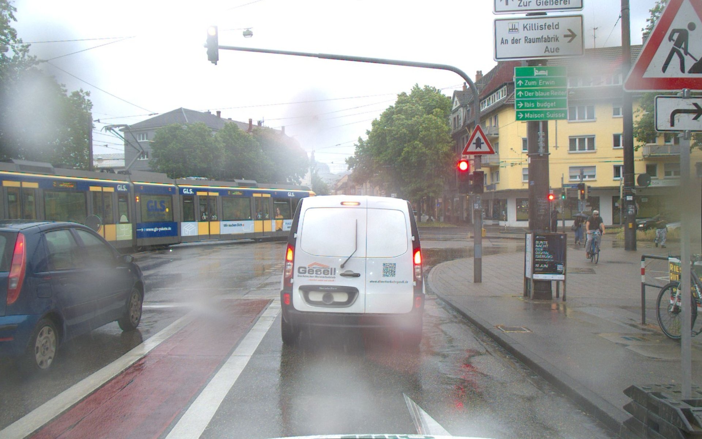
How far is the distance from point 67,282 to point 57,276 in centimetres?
11

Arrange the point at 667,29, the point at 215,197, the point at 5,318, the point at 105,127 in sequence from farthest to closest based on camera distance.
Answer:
the point at 215,197 → the point at 105,127 → the point at 5,318 → the point at 667,29

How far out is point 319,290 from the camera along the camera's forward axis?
6833mm

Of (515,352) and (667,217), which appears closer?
(515,352)

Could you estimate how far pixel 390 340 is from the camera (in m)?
6.81

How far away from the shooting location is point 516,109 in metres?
11.3

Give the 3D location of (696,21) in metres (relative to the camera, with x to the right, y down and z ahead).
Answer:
(2.18, -1.19, 3.79)

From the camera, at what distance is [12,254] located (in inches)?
216

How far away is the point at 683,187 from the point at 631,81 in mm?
57117

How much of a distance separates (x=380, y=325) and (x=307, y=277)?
990 millimetres

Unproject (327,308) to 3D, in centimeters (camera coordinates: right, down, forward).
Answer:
(-34, 102, 684)

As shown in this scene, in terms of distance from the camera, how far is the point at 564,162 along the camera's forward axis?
11.6m

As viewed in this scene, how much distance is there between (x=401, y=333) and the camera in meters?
6.80

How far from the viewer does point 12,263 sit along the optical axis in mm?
5433

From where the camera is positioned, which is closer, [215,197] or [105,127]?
[105,127]

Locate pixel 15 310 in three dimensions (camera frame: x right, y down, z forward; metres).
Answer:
(-3.10, 0.82, 5.37)

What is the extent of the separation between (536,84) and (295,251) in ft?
22.5

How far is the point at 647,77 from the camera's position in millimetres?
3760

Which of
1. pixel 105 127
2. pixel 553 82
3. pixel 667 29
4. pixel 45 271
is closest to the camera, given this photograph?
pixel 667 29

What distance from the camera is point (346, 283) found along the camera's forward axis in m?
6.82

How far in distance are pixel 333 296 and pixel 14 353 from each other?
319 cm

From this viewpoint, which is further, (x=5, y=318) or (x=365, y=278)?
(x=365, y=278)

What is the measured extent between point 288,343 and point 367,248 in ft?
4.48
